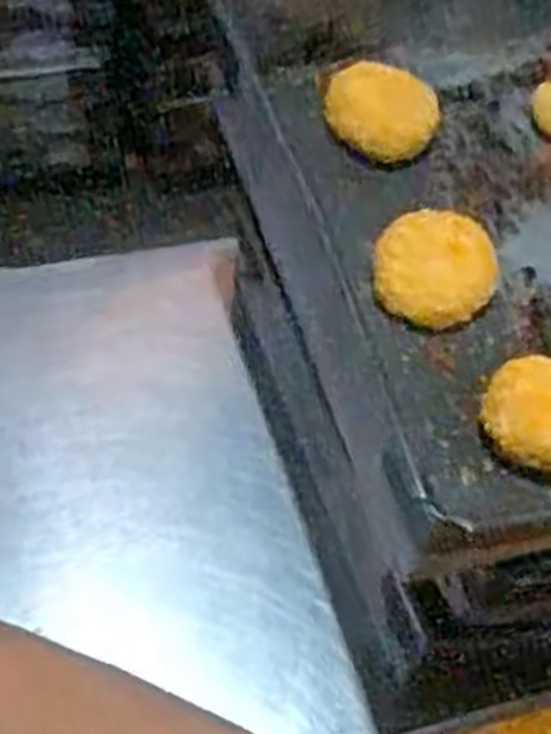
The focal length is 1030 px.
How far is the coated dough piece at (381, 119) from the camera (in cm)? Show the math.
Endpoints: (323, 115), (441, 115)
Actual span ≈ 6.8 cm
Span in the image = 441 - 323 = 118 px
Distance = focal length * actual span / span in the image = 1030 * 6.8 / 118 = 59.4 cm
